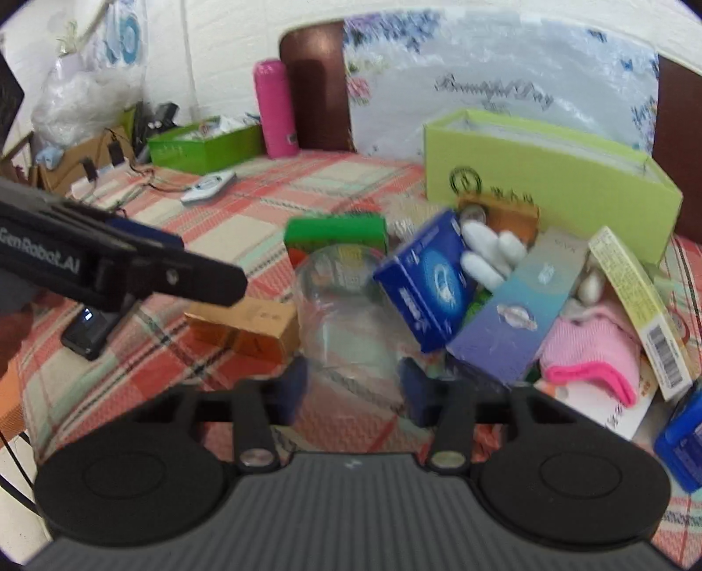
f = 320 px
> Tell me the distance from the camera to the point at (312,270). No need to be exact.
179 mm.
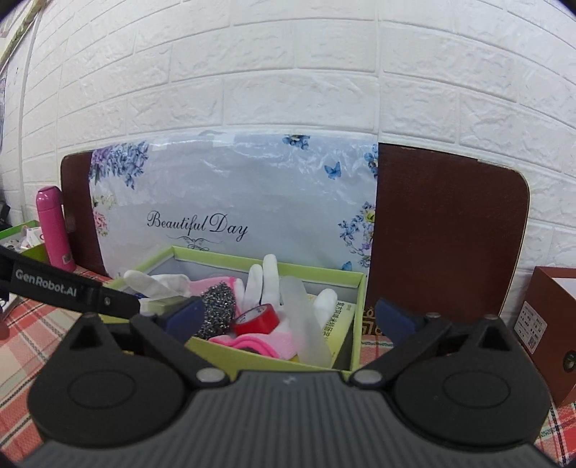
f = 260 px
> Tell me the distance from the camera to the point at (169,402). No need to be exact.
44 mm.
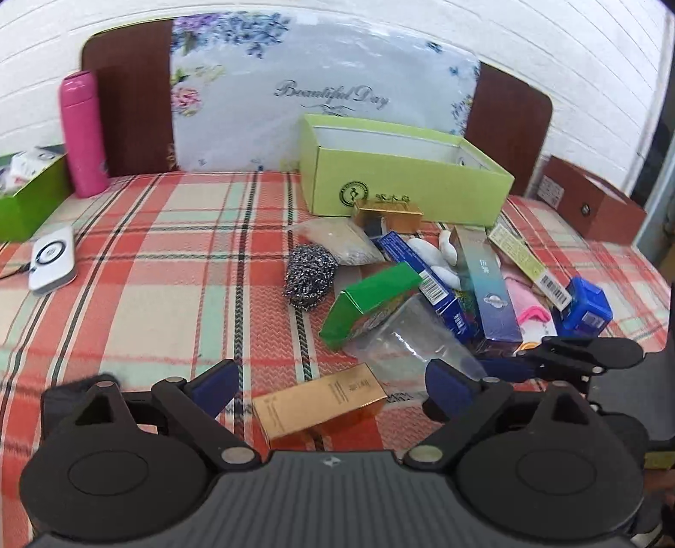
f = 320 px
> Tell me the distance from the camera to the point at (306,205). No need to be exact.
395 mm.
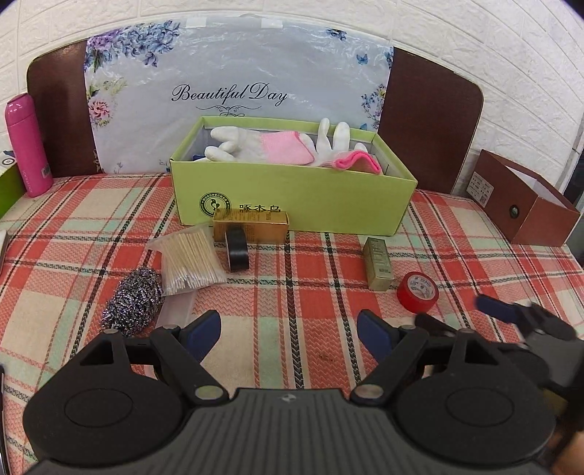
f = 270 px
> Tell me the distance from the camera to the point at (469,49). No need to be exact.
305 mm.
